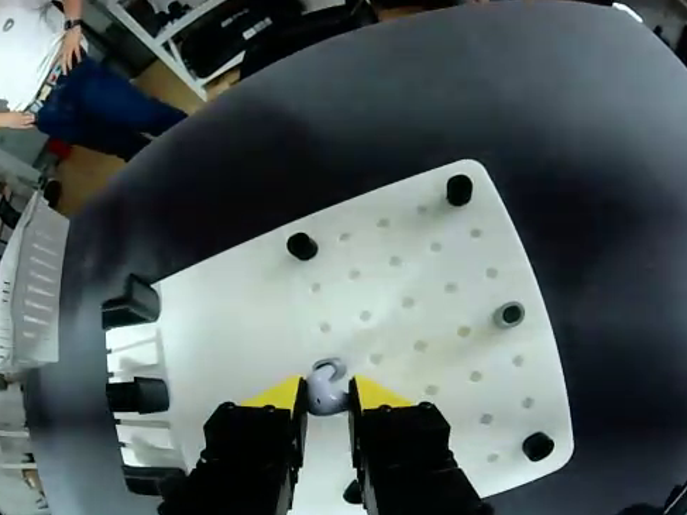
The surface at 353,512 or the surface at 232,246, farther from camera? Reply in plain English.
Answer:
I'd go with the surface at 232,246.
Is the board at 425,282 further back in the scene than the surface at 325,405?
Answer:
Yes.
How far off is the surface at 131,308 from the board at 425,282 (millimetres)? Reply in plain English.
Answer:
Close to 163 mm.
